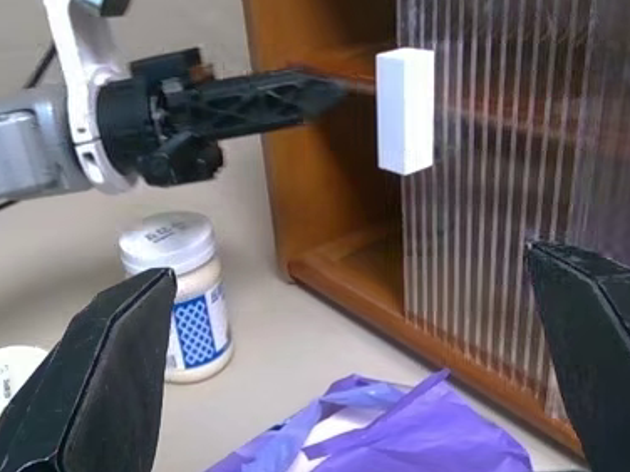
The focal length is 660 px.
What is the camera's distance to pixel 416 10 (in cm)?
32.3

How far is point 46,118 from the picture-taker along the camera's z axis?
0.318 metres

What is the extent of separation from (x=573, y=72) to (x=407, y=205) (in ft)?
0.430

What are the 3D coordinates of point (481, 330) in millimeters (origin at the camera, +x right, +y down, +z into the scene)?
(92, 52, 372)

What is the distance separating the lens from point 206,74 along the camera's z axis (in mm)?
330

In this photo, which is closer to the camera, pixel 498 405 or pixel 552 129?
pixel 552 129

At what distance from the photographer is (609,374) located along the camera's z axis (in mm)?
82

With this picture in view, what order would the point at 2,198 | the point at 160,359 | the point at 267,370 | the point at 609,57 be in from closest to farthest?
the point at 160,359 < the point at 609,57 < the point at 2,198 < the point at 267,370

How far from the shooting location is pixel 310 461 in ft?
0.946

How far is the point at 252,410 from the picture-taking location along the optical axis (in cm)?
38.8

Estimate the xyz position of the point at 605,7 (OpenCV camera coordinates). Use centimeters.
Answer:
(11.1, -8.7, 25.7)

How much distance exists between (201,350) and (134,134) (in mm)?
161

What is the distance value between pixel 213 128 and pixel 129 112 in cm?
4.1

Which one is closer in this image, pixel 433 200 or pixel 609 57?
pixel 609 57

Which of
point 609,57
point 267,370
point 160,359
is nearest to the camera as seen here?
point 160,359

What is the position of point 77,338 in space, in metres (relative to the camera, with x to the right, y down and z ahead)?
(-0.030, 0.013, 0.081)

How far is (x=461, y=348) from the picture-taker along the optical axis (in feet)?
1.285

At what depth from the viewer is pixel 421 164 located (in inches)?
13.64

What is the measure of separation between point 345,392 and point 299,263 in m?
0.202

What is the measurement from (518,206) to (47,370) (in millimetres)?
274

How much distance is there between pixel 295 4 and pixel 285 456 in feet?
0.983

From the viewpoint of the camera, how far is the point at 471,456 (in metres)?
0.289
